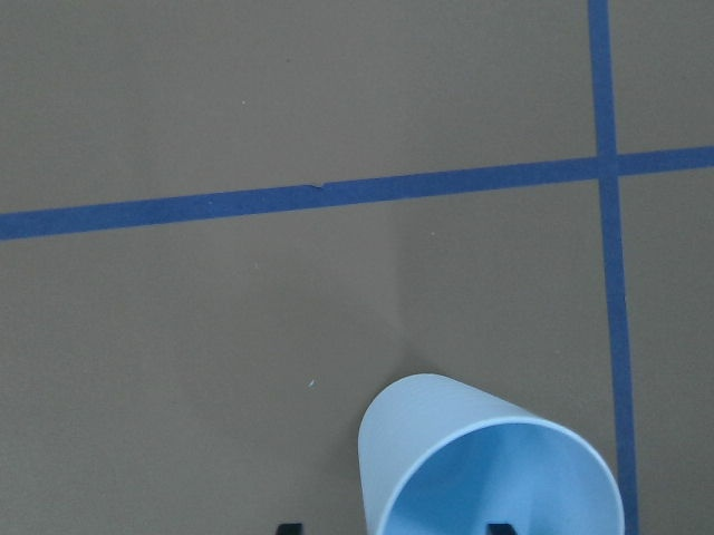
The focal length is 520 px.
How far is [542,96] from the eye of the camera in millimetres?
232

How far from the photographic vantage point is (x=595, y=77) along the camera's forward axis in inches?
9.27

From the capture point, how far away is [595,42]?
0.234m

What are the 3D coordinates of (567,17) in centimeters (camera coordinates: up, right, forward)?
(11.3, 9.4, 23.1)

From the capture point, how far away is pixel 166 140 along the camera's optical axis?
20.7cm

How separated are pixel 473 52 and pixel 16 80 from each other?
18.4 centimetres

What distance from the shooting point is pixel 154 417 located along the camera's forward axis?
215 millimetres

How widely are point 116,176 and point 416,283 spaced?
0.430 ft

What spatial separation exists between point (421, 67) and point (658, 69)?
115 mm

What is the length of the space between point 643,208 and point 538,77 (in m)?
0.080

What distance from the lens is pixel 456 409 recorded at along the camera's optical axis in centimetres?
18.3

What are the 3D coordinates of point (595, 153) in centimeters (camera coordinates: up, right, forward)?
(5.4, 11.0, 23.8)

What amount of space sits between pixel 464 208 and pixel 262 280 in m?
0.094

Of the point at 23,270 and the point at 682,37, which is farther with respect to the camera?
the point at 682,37

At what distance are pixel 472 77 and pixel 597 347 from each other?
138 mm

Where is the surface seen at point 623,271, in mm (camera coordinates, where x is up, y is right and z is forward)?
(-1, 126, 245)

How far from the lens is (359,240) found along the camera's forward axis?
0.732 feet

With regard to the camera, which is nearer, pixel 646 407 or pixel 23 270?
pixel 23 270

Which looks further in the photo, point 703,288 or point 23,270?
point 703,288

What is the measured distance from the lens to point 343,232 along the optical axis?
222 millimetres

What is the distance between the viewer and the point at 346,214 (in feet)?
0.726
